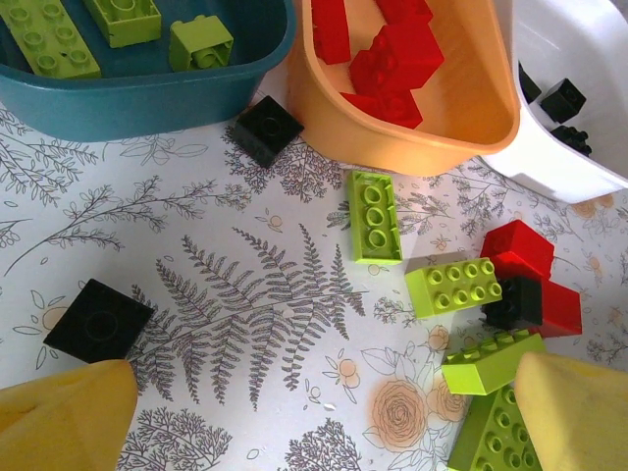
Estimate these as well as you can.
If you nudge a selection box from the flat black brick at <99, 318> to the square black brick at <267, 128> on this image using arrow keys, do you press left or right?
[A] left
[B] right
[B]
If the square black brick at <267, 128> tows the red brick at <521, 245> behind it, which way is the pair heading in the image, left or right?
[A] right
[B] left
[B]
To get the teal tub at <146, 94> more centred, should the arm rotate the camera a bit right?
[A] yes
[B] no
[B]
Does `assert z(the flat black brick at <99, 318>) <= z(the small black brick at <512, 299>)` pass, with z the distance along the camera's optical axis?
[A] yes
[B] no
[A]
